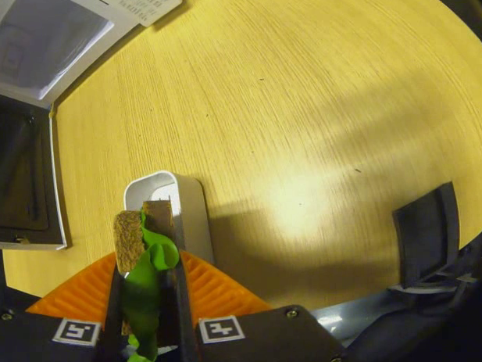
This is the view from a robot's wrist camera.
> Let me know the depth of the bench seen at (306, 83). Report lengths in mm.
roughly 234 mm
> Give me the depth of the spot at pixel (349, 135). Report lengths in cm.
roughly 21.8 cm
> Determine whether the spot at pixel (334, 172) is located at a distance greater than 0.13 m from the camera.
yes
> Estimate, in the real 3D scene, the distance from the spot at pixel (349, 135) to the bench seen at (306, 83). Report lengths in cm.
roughly 7.2 cm
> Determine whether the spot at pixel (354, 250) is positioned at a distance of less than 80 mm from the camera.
no
